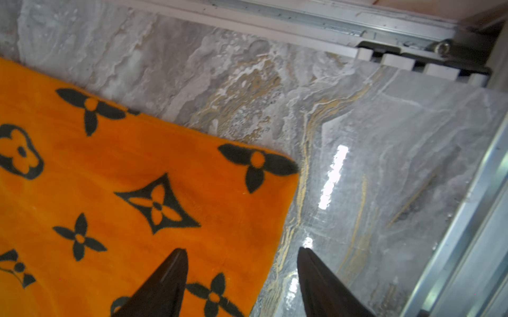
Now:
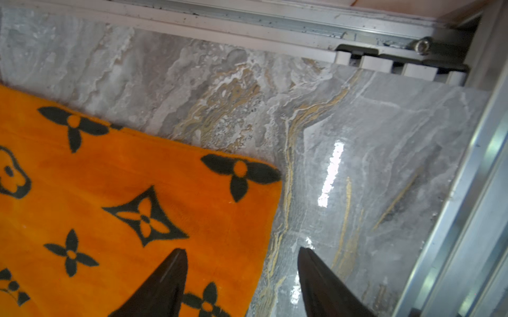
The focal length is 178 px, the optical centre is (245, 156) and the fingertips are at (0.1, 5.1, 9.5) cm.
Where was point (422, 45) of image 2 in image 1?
[442, 47]
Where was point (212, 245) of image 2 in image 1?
[223, 235]
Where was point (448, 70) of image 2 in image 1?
[470, 72]
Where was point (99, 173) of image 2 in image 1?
[113, 157]
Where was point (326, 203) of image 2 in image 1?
[341, 199]
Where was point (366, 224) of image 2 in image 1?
[379, 222]
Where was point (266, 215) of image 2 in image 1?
[281, 207]
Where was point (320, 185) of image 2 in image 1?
[335, 181]
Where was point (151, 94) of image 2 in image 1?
[170, 81]
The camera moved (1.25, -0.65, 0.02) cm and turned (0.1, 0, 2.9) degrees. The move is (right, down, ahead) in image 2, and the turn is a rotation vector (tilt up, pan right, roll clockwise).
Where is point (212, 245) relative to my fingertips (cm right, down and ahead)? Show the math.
In image 1: (223, 235)
Lens distortion: small
With the camera's turn undone = (223, 235) rotated by (-0.1, 0, -2.9) degrees = (227, 236)
Shift in x = 227 - 212 = 15 px
Pixels from centre = 227 - 245 = -18 px
Depth = (focal length * move right - pixels from centre * move ahead) / shift = (178 * 1.25 - (-18) * 0.02) / 15 = (222.5 - (-0.36)) / 15 = 222.86 / 15 = 14.9 cm
Right of the camera: about -2.8 cm
Down from the camera: about 6.9 cm
Offset = (right, down, depth) - fingertips = (-2.8, 6.9, 14.9) - (0.1, 5.1, 9.5) = (-2.9, 1.8, 5.4) cm
Would closing now pinch that exact spot? no
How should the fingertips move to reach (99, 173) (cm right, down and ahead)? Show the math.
In image 1: (113, 157)
Lens distortion: small
With the camera's turn undone = (113, 157) rotated by (-0.1, 0, -2.9) degrees = (113, 164)
Shift in x = 113 - 99 = 14 px
Pixels from centre = 113 - 245 = -132 px
Depth = (focal length * move right - pixels from centre * move ahead) / shift = (178 * 1.25 - (-132) * 0.02) / 14 = (222.5 - (-2.64)) / 14 = 225.14 / 14 = 16.1 cm
Right of the camera: about -13.3 cm
Down from the camera: about 1.4 cm
Offset = (right, down, depth) - fingertips = (-13.3, 1.4, 16.1) - (0.1, 5.1, 9.5) = (-13.4, -3.7, 6.6) cm
Would closing now pinch that exact spot? no
